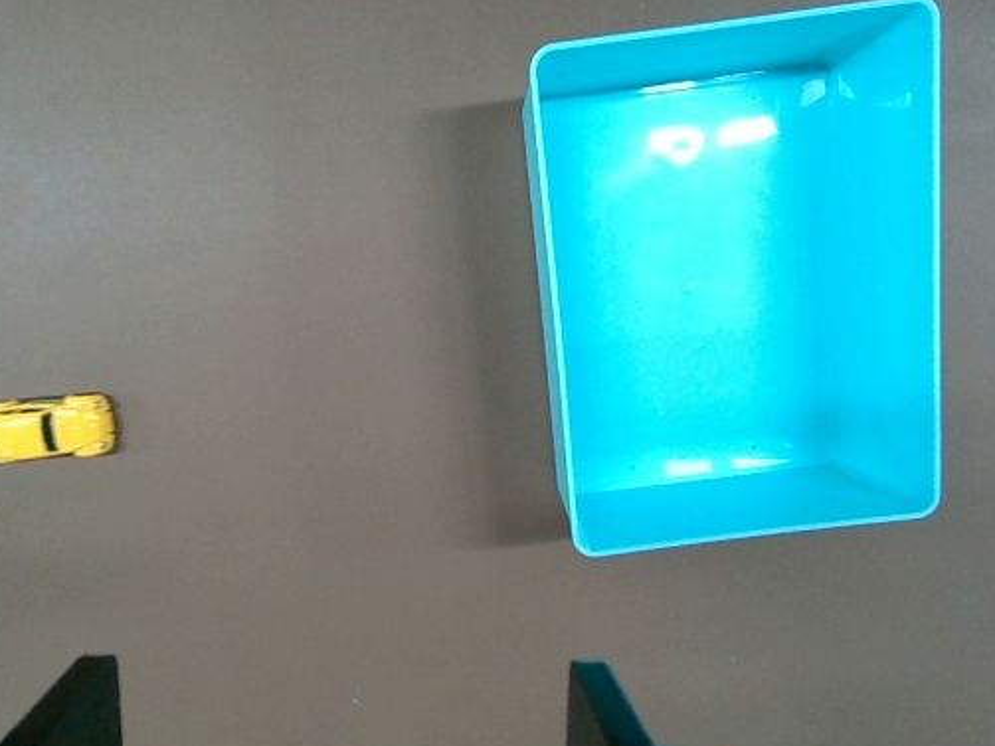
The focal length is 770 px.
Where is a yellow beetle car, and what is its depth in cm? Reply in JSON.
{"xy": [44, 426], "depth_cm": 56.7}
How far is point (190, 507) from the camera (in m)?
0.607
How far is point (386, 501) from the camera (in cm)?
60.4
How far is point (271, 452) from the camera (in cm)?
59.8
